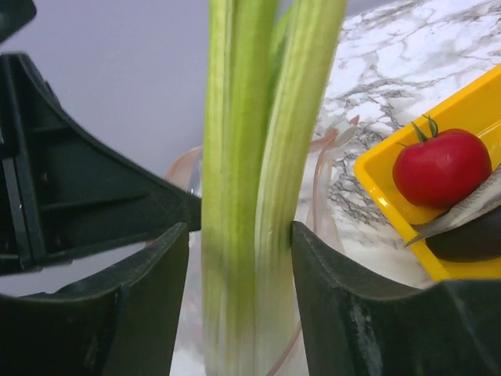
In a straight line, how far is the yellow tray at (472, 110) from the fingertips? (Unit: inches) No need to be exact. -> 11 inches
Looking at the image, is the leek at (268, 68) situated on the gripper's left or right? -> right
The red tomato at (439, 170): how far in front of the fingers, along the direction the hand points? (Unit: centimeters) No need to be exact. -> 9 centimeters
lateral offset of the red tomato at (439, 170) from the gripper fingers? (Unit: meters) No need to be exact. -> right 0.16 meters
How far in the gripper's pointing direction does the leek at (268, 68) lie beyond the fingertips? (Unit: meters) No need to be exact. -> 0.03 meters
